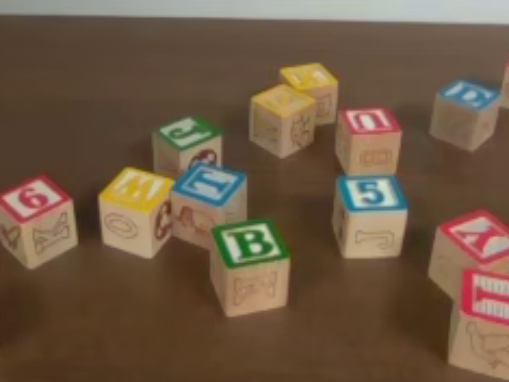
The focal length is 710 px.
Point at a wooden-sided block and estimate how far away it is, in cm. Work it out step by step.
Location: (250, 257)
Edges: (243, 221), (257, 312)
Size in pixels = √((257 − 243)² + (312 − 221)²) = 92 px
True size ≈ 4.1 cm
Depth = focal length × true size ÷ size in pixels = 710 × 4.1 ÷ 92 = 31.6 cm
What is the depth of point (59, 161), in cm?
43.8
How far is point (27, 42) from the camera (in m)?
0.59
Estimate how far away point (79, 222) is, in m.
0.39
